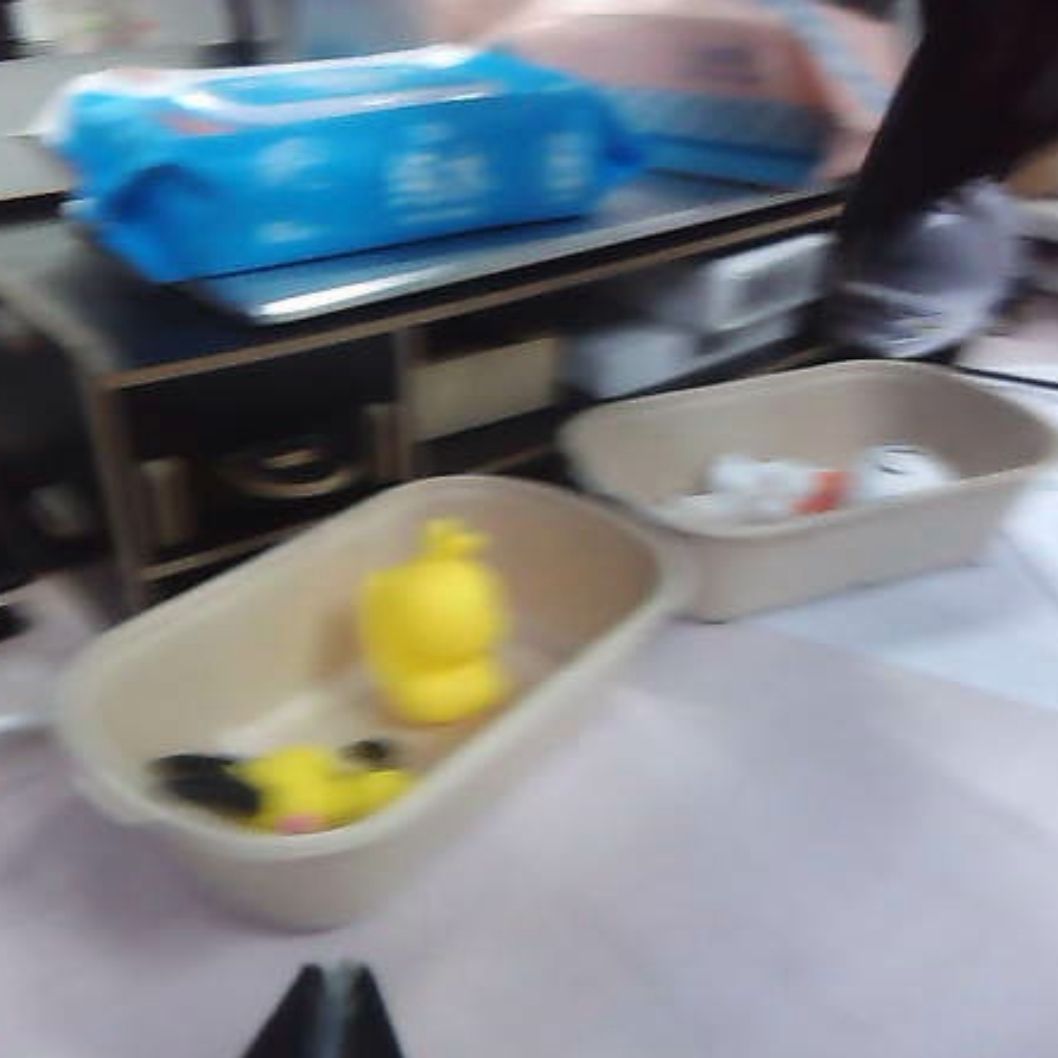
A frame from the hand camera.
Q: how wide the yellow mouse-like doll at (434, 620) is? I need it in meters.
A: 0.045 meters
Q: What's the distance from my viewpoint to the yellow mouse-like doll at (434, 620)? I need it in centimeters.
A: 32.3 centimeters
